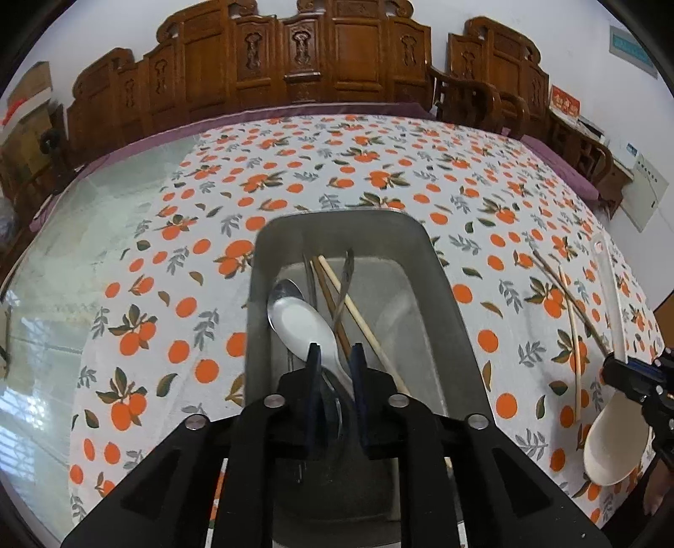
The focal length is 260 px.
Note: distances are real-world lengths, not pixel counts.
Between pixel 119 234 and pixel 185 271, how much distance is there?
181 mm

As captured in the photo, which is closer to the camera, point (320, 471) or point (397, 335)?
point (320, 471)

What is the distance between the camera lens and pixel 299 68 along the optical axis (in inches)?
32.65

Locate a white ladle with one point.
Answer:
(611, 450)

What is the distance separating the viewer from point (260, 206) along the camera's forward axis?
11.05 inches

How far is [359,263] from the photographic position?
22.6 cm

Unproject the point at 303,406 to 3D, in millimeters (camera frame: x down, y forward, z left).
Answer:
(40, 80, 11)

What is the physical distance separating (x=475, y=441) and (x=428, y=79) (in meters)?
1.34

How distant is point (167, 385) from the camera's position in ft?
0.52

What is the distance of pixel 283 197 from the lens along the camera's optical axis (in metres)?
0.29

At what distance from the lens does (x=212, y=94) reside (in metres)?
0.85

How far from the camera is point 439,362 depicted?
16.9cm

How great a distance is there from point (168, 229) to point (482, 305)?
1.130 ft

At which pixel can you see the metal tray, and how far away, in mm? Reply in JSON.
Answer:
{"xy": [442, 295], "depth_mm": 161}

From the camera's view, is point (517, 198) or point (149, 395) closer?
point (149, 395)

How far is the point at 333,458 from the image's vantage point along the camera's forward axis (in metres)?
0.14

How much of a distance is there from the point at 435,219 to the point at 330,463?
0.844ft

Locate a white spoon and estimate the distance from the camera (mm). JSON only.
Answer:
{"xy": [301, 325], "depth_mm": 165}

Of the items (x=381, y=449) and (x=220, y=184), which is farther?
(x=220, y=184)

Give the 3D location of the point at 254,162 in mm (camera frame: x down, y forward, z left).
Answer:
(-191, 351, 126)

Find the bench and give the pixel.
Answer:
(204, 67)
